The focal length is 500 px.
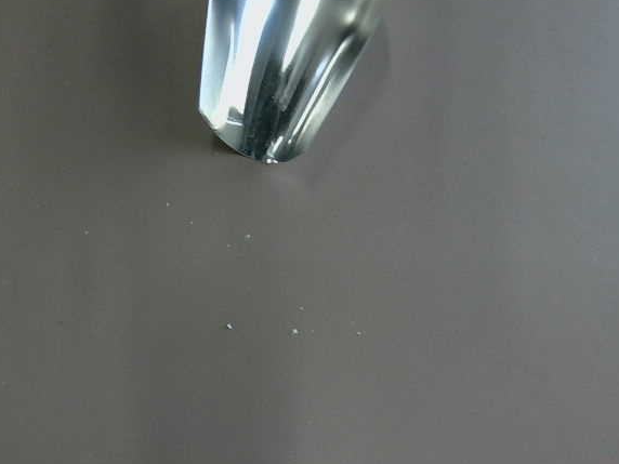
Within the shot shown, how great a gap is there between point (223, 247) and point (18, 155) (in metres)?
0.145

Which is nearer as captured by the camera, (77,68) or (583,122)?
(583,122)

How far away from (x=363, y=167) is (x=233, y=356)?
138 millimetres

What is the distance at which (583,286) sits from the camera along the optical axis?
289 millimetres

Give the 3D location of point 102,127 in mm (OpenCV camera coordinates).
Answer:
(-131, -66, 314)

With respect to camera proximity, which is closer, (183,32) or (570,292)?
(570,292)

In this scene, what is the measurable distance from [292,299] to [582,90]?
8.32 inches

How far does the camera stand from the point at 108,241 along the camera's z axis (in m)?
0.310

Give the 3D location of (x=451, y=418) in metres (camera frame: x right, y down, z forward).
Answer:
(0.082, 0.108, 0.291)

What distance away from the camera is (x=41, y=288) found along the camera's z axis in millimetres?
312

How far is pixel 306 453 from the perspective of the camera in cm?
29.6

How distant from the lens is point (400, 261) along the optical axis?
297 millimetres

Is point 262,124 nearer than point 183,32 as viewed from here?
Yes

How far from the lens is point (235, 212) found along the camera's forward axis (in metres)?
0.306

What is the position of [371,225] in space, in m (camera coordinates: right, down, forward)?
(0.037, -0.004, 0.299)

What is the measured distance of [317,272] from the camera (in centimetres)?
30.0

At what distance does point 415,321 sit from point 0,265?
0.259 meters

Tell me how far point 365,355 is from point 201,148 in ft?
0.524

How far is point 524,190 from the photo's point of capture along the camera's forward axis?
0.294 metres

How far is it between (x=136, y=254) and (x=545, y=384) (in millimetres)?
253

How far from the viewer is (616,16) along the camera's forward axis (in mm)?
294
